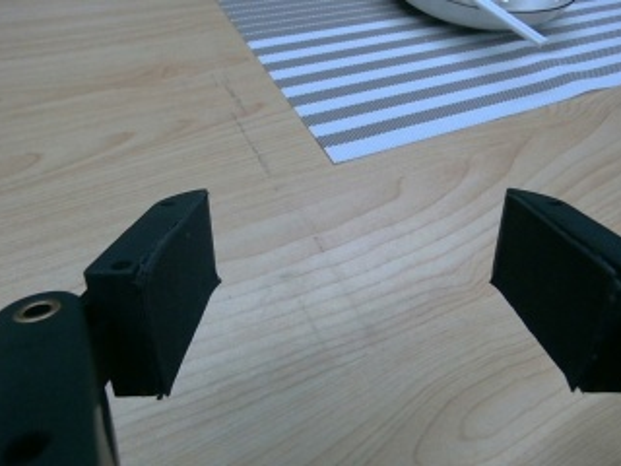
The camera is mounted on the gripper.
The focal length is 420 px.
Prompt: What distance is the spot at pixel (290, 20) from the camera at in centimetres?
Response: 35.8

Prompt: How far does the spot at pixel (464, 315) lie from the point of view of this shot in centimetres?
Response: 19.3

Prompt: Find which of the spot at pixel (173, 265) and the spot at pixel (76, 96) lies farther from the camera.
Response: spot at pixel (76, 96)

